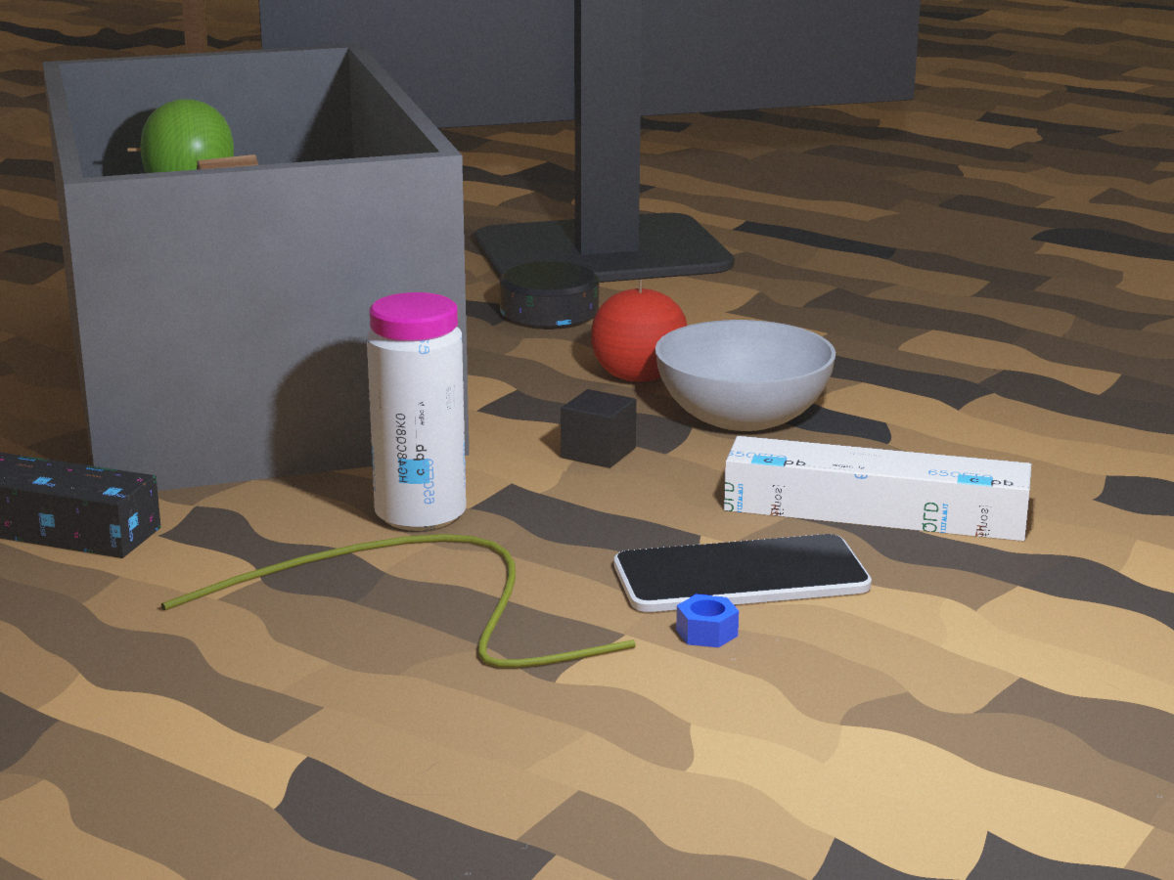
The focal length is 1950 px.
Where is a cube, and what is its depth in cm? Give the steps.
Position in the image: (598, 428)
Edges: (560, 427), (635, 429)
Size in the image = sqrt((635 - 560)^2 + (429 - 427)^2) = 75 px
Real size ≈ 5.3 cm
Distance = focal length * real size / size in the image = 1950 * 5.3 / 75 = 137.8 cm
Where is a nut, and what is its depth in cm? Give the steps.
Position in the image: (707, 620)
Edges: (676, 620), (738, 620)
Size in the image = 738 - 676 = 62 px
Real size ≈ 3.6 cm
Distance = focal length * real size / size in the image = 1950 * 3.6 / 62 = 113.2 cm
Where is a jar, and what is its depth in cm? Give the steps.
Position in the image: (417, 411)
Edges: (413, 292), (419, 530)
Size in the image = sqrt((419 - 413)^2 + (530 - 292)^2) = 238 px
Real size ≈ 15.5 cm
Distance = focal length * real size / size in the image = 1950 * 15.5 / 238 = 127.0 cm
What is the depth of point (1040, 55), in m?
2.655
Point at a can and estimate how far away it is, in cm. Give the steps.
Position in the image: (549, 295)
Edges: (500, 295), (598, 295)
Size in the image = 598 - 500 = 98 px
Real size ≈ 8.2 cm
Distance = focal length * real size / size in the image = 1950 * 8.2 / 98 = 163.2 cm
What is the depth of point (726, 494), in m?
1.307
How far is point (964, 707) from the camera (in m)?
1.078
